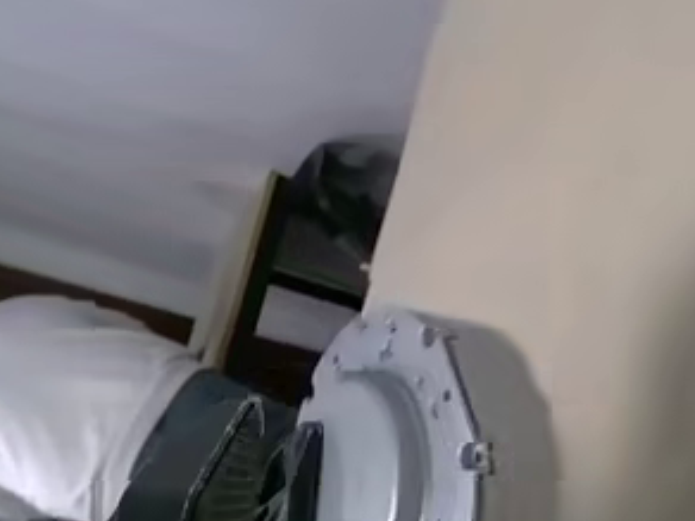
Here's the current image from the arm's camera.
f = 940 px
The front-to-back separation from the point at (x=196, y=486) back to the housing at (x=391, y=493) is 0.096 metres.
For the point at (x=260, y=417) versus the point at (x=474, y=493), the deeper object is the point at (x=474, y=493).
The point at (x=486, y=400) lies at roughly 0.180 metres from the camera.
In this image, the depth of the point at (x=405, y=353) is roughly 0.197 metres.
